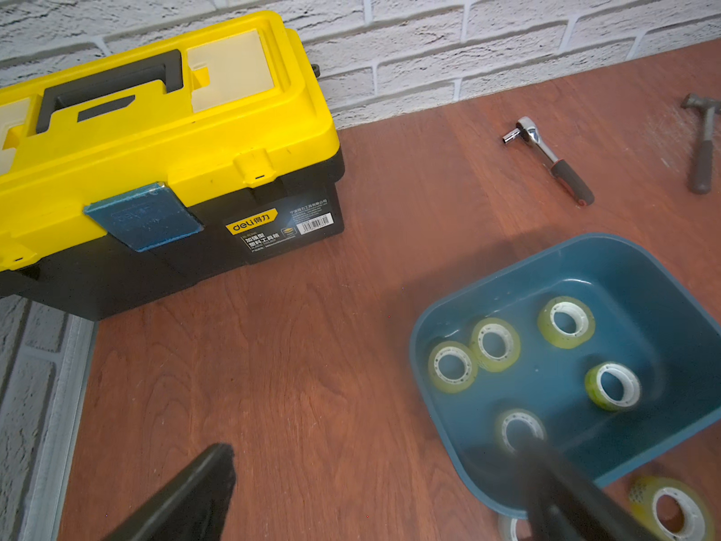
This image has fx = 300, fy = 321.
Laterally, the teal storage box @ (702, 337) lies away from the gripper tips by 27.3 centimeters right.
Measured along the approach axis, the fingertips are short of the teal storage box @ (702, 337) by 14.4 centimeters.
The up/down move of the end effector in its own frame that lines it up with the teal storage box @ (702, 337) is 6.9 centimeters down.
